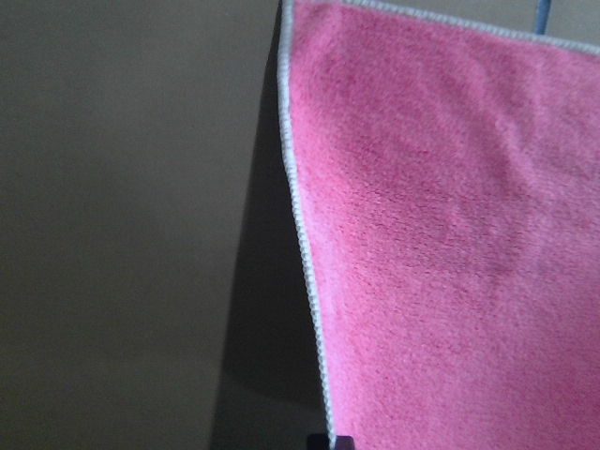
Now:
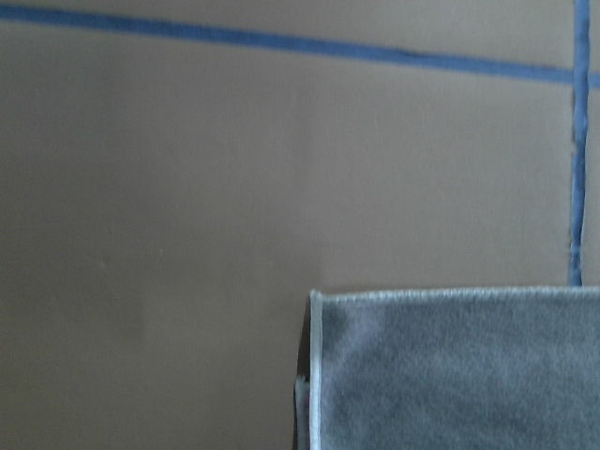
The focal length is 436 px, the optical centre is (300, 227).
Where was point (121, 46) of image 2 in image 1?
out of view
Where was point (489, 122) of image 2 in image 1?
out of view
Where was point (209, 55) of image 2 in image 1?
out of view
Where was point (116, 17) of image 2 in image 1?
out of view
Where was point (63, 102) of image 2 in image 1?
out of view
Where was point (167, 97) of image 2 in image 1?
out of view
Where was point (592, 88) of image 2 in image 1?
out of view
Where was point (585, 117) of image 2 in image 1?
out of view
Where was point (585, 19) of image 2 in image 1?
out of view
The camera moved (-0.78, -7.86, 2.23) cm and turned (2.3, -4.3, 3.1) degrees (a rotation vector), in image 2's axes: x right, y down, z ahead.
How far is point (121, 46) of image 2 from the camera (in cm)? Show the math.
Match in image 1: out of view, so can't triangulate
Estimated depth ~ 22.0 cm
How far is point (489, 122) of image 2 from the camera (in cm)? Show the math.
Match in image 1: out of view, so can't triangulate
Estimated depth ~ 23.5 cm
